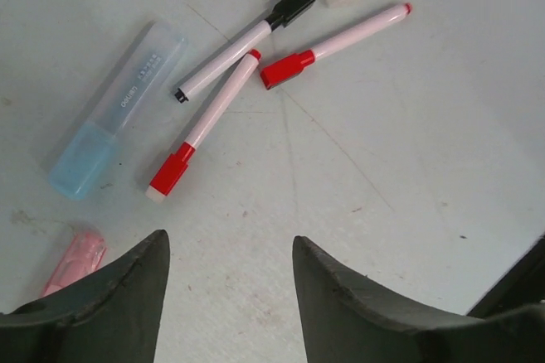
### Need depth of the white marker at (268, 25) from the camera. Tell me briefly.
Depth: 21.4 cm.

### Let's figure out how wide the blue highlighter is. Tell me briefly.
Approximately 2.0 cm.

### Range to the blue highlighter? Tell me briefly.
Around 20.4 cm.

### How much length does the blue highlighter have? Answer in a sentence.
I'd say 11.4 cm.

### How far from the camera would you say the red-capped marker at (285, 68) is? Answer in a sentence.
It's roughly 21.5 cm from the lens.

